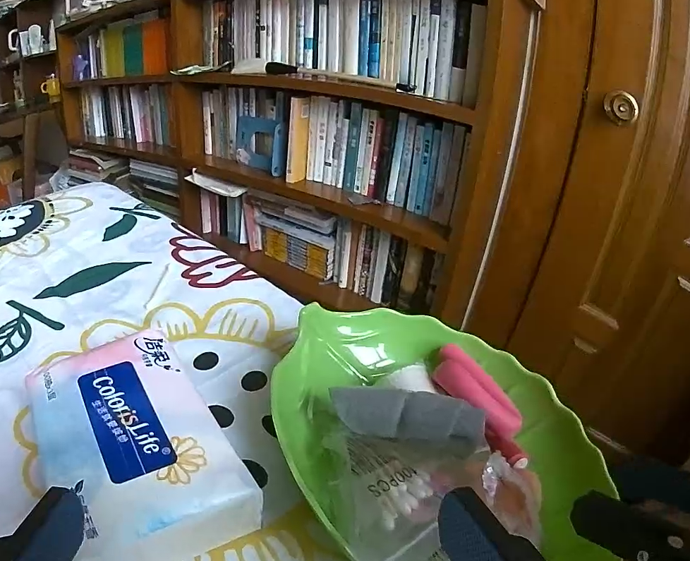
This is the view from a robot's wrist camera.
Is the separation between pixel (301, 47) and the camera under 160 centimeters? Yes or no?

Yes

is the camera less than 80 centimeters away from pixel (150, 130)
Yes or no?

No

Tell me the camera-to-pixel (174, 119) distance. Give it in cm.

110.3 centimeters

